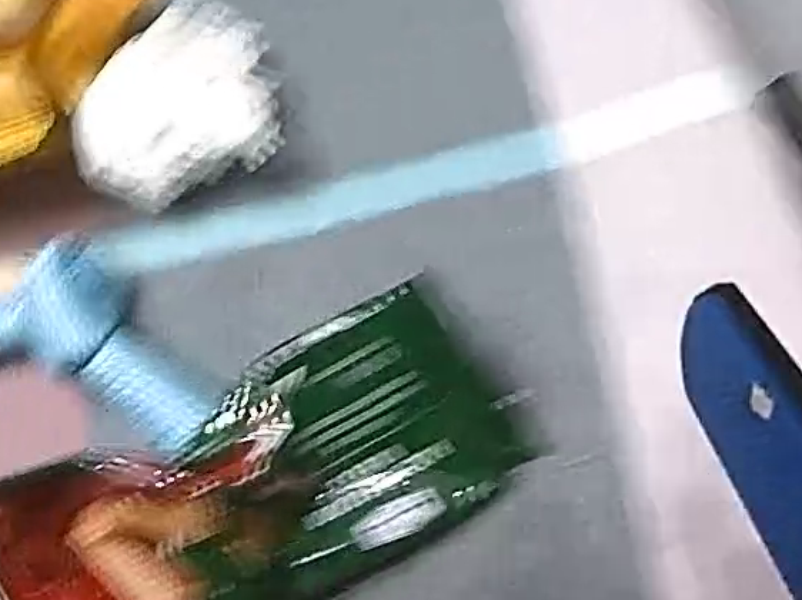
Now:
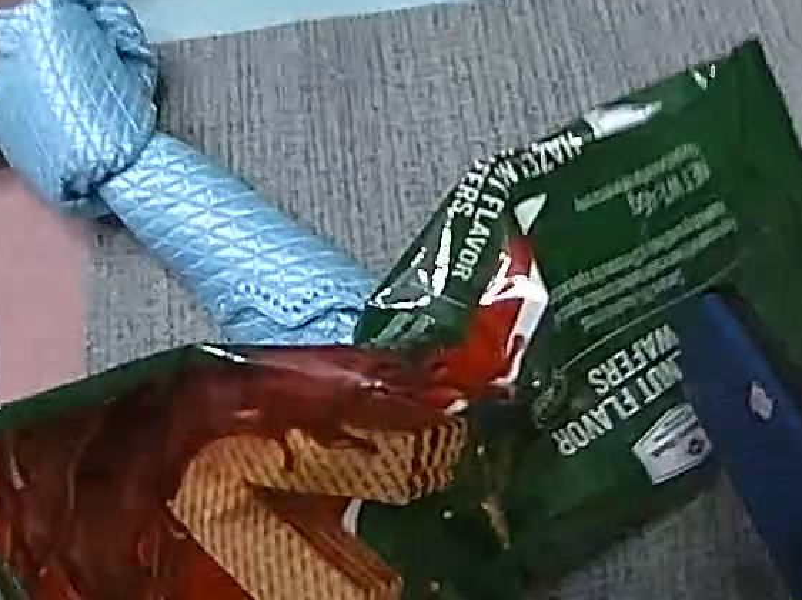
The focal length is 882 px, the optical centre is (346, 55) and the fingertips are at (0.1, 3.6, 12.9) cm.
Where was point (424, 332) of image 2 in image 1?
[212, 451]
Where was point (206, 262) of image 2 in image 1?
[140, 409]
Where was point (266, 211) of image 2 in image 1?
[172, 377]
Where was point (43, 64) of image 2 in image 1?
[46, 296]
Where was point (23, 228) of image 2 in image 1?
[49, 392]
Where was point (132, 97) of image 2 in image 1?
[96, 314]
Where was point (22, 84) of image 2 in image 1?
[35, 309]
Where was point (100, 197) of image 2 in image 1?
[82, 374]
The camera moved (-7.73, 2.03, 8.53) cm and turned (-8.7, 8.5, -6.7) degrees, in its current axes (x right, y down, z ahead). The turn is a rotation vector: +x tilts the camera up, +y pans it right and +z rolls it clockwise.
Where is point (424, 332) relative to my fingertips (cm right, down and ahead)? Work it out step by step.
Same point in image 1: (212, 451)
Lens distortion: large, but it mostly cancels out here
With the camera's turn undone = (212, 451) rotated by (8.7, -8.5, 6.7) degrees = (48, 285)
Disparity in x = 48 - 424 = -376 px
Pixels from centre = 48 - 346 = -298 px
Depth = (focal length * move right - pixels from centre * move ahead) / disparity = (882 * (-7.73) - (-298) * 8.53) / (-376) = (-6817.86 - (-2541.94)) / (-376) = -4275.92 / (-376) = 11.4 cm
Right of the camera = (x - centre x) * depth / focal length = (424 - 346) * 11.4 / 882 = 1.0 cm
Down from the camera = (y - centre y) * depth / focal length = (332 - 55) * 11.4 / 882 = 3.6 cm
From the fingertips = (right, down, depth) - fingertips = (1.0, 3.6, 11.4) - (0.1, 3.6, 12.9) = (0.9, 0.0, -1.5) cm
Is that point where the fingertips would close? yes
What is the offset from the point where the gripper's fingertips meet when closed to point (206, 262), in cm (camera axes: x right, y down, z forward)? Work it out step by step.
Same point in image 1: (140, 409)
Lens distortion: too large to triangulate
Depth ~ 14.1 cm
Right of the camera = (x - centre x) * depth / focal length = (206 - 346) * 14.1 / 882 = -2.2 cm
Down from the camera = (y - centre y) * depth / focal length = (262 - 55) * 14.1 / 882 = 3.3 cm
From the fingertips = (right, down, depth) - fingertips = (-2.2, 3.3, 14.1) - (0.1, 3.6, 12.9) = (-2.3, -0.3, 1.2) cm
Is that point where the fingertips would close? maybe
